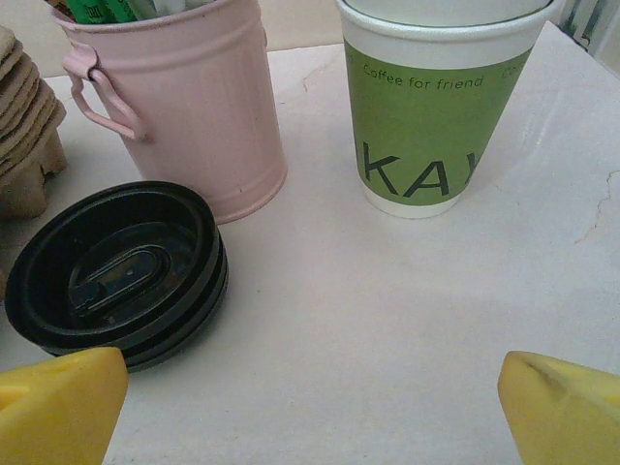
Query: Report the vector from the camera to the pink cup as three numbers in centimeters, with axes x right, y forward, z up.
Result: (-5.4, 16.2, 6.5)
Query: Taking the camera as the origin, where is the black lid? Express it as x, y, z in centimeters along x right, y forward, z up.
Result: (-8.6, 18.0, -1.9)
